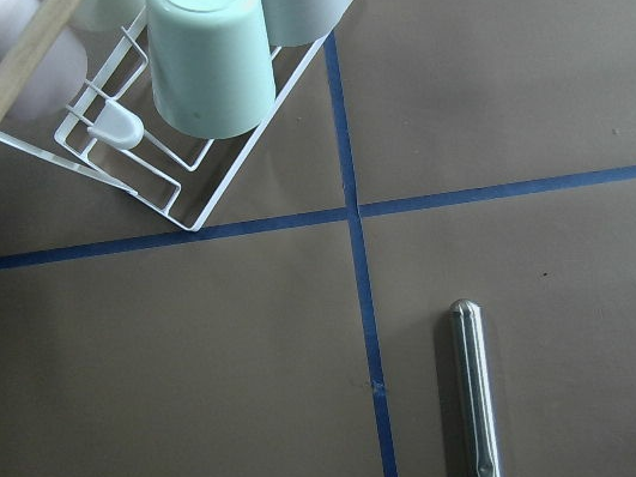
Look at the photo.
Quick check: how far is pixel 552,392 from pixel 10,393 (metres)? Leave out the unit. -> 0.411
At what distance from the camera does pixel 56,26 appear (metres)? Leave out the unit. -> 0.285
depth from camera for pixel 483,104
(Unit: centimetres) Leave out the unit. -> 42.4
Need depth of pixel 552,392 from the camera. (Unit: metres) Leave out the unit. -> 0.404
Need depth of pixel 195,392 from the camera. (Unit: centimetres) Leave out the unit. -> 42.5
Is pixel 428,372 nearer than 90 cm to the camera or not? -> Yes.
